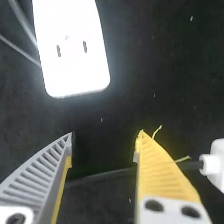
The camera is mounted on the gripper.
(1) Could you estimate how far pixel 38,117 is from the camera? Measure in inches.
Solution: 4.6 in
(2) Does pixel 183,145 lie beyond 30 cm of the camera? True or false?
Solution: False
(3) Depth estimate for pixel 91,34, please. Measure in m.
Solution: 0.095 m
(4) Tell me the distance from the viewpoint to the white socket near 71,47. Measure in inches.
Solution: 3.7 in
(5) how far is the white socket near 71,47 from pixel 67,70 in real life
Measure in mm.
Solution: 11 mm
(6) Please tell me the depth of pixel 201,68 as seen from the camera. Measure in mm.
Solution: 128 mm
